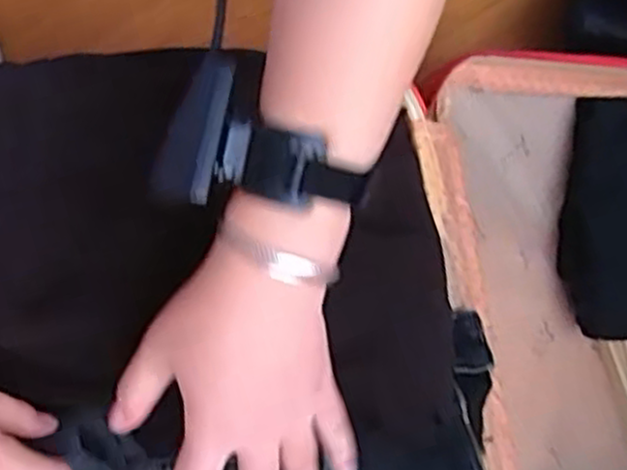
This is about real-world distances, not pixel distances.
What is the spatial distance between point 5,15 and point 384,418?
53.6cm

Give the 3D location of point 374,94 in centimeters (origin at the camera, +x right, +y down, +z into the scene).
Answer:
(2.6, -6.1, 32.9)

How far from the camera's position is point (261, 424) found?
378 millimetres

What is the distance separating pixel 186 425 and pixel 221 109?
157mm

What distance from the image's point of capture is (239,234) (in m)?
0.350

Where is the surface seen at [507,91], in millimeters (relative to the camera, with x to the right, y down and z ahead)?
(156, -117, 628)

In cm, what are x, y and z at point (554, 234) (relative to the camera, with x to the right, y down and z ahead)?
(20.8, -0.1, 68.1)

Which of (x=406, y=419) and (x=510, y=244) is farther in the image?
(x=510, y=244)

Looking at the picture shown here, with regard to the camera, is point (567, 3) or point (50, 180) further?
point (567, 3)

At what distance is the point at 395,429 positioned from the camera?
0.435 m

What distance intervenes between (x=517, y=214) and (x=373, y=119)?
0.348m

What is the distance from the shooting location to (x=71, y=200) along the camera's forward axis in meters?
0.459

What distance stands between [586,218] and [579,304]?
0.080 meters

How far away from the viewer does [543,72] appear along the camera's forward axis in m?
0.618

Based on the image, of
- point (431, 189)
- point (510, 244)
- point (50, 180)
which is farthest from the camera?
point (510, 244)

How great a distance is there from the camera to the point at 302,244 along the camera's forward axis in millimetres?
343

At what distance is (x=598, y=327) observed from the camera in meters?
0.672

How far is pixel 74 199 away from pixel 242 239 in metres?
0.164

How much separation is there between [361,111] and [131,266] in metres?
0.204

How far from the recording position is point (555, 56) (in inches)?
23.94

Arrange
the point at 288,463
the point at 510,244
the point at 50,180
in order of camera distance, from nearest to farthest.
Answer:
1. the point at 288,463
2. the point at 50,180
3. the point at 510,244

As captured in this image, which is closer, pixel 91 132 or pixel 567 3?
pixel 91 132

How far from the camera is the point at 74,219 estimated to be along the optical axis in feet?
1.505
